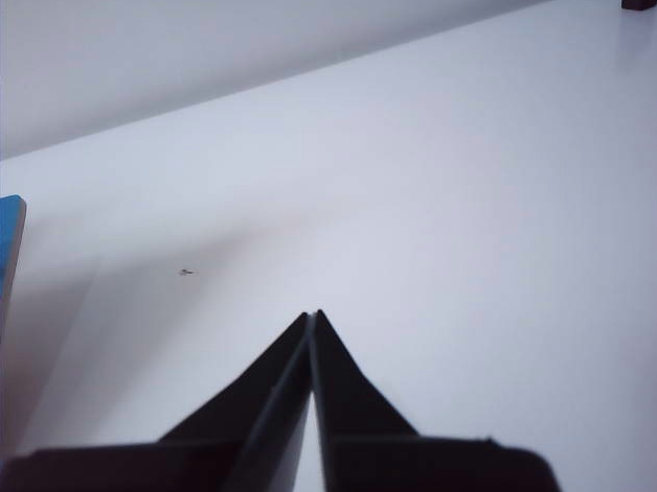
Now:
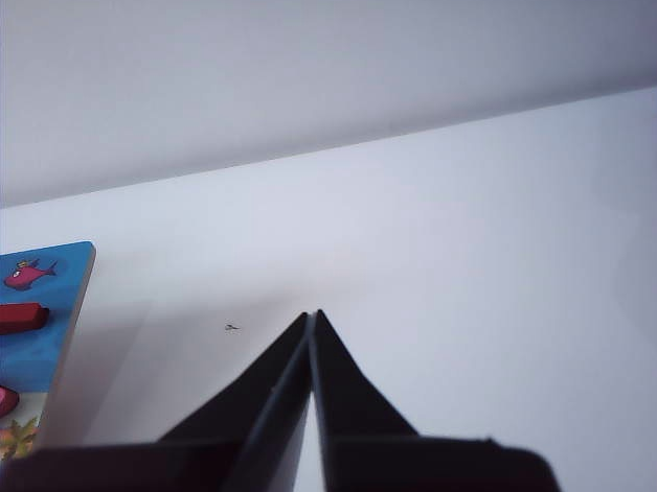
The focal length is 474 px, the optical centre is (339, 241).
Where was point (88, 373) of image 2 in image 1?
[34, 338]
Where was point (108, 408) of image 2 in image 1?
[58, 372]
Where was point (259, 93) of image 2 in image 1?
[195, 22]
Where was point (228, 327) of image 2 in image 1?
[183, 272]
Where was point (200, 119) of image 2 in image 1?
[133, 58]
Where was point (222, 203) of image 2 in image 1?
[167, 147]
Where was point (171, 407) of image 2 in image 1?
[126, 363]
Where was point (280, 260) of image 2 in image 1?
[235, 200]
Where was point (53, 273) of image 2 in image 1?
out of view
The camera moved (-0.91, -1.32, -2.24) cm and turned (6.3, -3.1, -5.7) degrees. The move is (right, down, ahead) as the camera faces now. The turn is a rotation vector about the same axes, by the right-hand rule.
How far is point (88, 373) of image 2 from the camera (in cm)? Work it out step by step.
Same point in image 1: (34, 338)
Lens distortion: small
With the camera's turn undone = (34, 338) rotated by (-6.3, 3.1, 5.7) degrees = (52, 360)
Shift in x = 52 - 88 = -36 px
Pixels from centre = 52 - 339 = -287 px
Depth = (focal length · move right - pixels from centre · move ahead) / shift = (474 · (-0.91) - (-287) · (-2.24)) / (-36) = (-431.34 - 642.88) / (-36) = -1074.22 / (-36) = 29.8 cm
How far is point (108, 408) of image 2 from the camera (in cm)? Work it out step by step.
Same point in image 1: (58, 372)
Lens distortion: small
With the camera's turn undone = (58, 372) rotated by (-6.3, 3.1, 5.7) degrees = (69, 397)
Shift in x = 69 - 108 = -39 px
Pixels from centre = 69 - 339 = -270 px
Depth = (focal length · move right - pixels from centre · move ahead) / shift = (474 · (-0.91) - (-270) · (-2.24)) / (-39) = (-431.34 - 604.8) / (-39) = -1036.14 / (-39) = 26.6 cm
